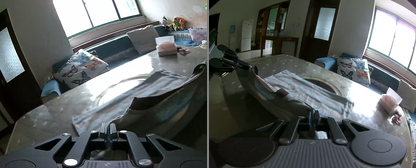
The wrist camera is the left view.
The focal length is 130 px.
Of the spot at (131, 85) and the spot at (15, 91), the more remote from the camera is the spot at (15, 91).
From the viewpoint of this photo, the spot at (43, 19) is 5.6 feet away.
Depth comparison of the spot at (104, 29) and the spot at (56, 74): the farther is the spot at (104, 29).
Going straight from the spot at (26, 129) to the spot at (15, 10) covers 6.8 feet.
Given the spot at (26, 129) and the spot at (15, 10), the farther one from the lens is the spot at (15, 10).
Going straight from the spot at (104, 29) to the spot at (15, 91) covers 7.1 feet.
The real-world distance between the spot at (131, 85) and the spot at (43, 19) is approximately 6.3 feet.
